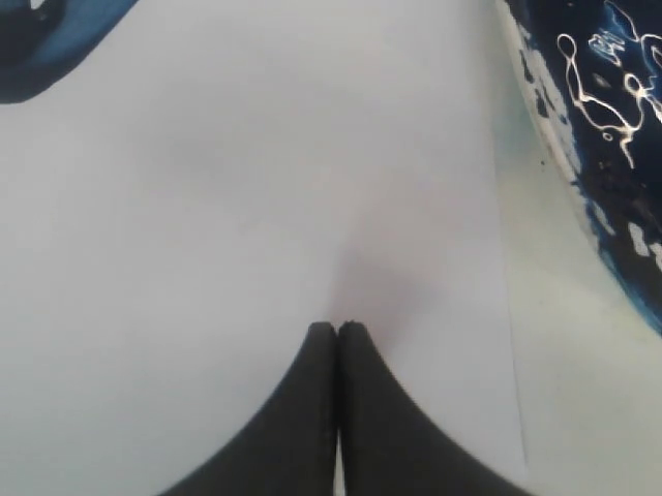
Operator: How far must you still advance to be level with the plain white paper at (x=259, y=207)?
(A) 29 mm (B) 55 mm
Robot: A
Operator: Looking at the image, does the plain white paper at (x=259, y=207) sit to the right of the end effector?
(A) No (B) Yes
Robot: A
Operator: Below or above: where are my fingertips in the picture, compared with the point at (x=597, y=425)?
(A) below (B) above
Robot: B
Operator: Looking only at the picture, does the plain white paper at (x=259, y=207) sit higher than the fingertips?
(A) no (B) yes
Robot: B
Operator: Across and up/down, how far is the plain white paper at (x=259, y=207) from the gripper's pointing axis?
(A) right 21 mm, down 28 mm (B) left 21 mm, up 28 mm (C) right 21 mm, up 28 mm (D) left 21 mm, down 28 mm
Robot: B
